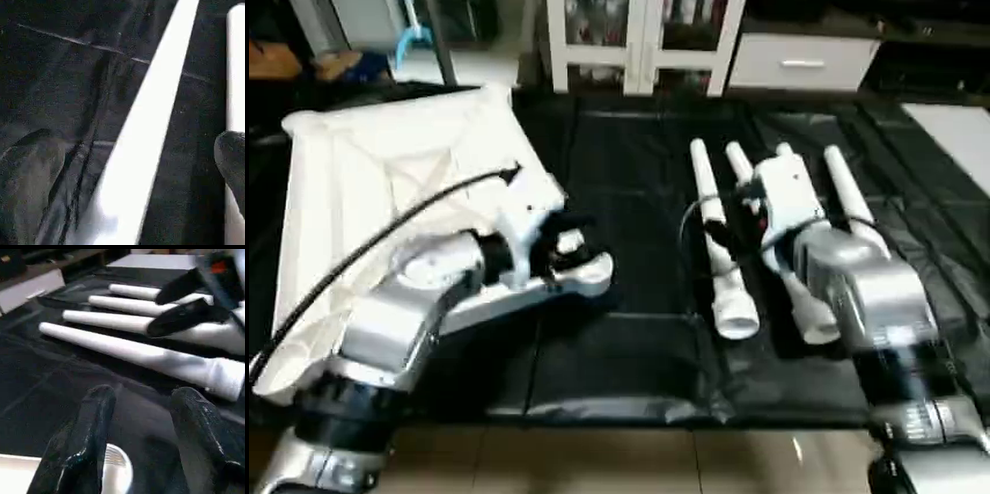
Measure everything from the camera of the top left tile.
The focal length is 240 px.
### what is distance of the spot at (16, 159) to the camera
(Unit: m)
Roughly 0.073 meters from the viewpoint.

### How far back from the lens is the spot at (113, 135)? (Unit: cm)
About 20.6 centimeters from the camera.

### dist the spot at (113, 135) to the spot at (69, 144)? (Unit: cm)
3.8 centimeters

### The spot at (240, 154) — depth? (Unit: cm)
Maybe 8.2 centimeters.

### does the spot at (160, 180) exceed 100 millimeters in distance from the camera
Yes.

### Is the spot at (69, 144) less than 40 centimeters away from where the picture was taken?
Yes.

